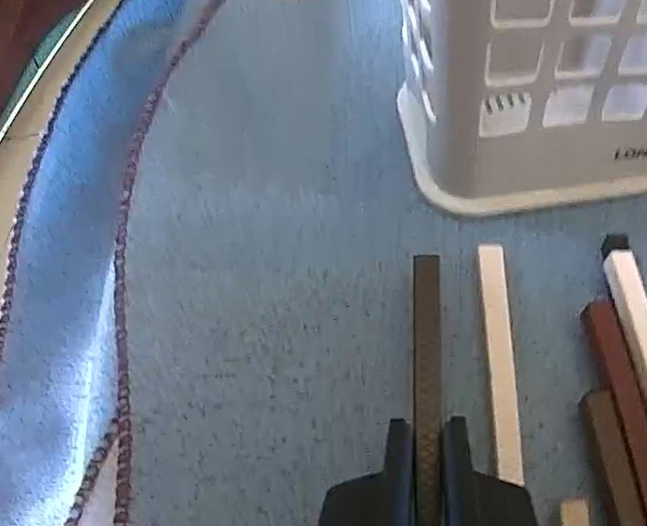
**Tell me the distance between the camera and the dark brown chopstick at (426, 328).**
Close to 14.1cm.

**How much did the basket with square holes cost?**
The photo can't tell us that.

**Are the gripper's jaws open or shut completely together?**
The jaws are partly open, with a dark brown stick between them.

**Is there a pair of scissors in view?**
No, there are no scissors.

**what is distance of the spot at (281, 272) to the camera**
It's about 15.2cm away.

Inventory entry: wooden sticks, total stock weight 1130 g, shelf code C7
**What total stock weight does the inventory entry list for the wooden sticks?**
1130 g

